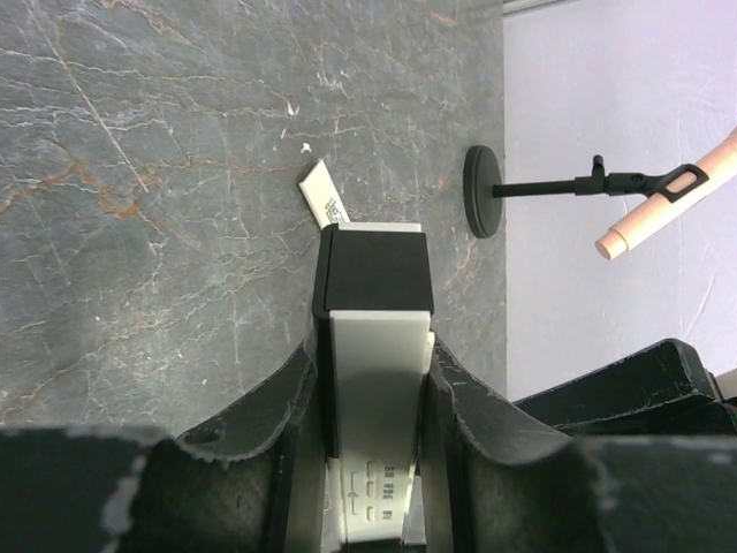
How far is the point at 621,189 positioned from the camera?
540mm

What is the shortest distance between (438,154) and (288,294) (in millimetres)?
279

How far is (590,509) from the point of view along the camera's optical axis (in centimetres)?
3.4

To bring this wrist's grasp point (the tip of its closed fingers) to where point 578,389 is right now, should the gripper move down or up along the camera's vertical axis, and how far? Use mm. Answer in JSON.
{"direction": "down", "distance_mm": 20}

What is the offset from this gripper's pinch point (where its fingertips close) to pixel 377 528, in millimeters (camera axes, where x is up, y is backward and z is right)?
(-55, 3, 1)

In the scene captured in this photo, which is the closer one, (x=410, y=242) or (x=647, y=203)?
(x=410, y=242)

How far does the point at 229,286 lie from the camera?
10.05 inches

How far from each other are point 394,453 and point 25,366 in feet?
0.439

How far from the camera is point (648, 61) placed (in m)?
0.716

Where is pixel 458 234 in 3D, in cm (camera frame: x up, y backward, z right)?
(4.8, -55.9, 10.2)

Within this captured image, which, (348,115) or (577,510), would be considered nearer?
(577,510)

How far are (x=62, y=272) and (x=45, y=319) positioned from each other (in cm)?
1.8

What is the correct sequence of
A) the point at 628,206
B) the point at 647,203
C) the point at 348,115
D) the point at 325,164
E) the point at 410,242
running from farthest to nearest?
the point at 628,206 > the point at 647,203 > the point at 348,115 > the point at 325,164 > the point at 410,242

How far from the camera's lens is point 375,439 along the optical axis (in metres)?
0.121

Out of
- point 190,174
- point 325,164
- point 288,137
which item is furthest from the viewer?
point 325,164

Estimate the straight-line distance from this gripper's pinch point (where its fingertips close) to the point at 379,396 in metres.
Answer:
0.038

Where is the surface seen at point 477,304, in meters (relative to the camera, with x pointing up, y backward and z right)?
(-0.035, -0.622, 0.137)

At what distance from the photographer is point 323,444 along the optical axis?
107 millimetres

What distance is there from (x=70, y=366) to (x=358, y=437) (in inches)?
4.98

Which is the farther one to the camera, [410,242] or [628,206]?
[628,206]

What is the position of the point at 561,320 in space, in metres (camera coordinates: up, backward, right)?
(-0.069, -0.767, 0.302)

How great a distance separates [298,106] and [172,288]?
14.4 cm

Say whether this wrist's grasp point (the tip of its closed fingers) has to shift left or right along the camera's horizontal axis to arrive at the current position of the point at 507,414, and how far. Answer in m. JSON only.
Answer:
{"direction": "right", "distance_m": 0.022}

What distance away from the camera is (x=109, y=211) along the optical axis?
199mm

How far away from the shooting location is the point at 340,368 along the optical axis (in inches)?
4.18

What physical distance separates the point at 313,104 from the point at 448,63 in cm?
27.9

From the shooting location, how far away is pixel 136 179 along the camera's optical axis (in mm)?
210
